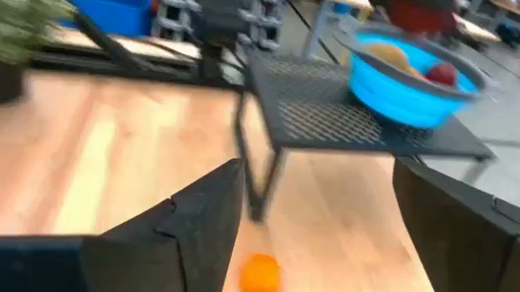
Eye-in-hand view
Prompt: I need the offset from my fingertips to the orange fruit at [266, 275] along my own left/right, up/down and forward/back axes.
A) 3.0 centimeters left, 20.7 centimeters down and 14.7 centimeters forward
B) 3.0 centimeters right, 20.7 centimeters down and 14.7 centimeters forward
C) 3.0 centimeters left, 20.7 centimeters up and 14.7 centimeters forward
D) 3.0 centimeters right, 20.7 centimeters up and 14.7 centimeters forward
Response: A)

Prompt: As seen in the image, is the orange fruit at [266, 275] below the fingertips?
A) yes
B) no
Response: A)

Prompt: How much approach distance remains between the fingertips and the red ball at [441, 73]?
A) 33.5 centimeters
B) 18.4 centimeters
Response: A)

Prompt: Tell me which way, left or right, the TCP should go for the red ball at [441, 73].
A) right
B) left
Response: A)

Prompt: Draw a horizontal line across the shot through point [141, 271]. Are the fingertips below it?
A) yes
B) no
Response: B)

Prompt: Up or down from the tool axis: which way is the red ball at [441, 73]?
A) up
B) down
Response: B)

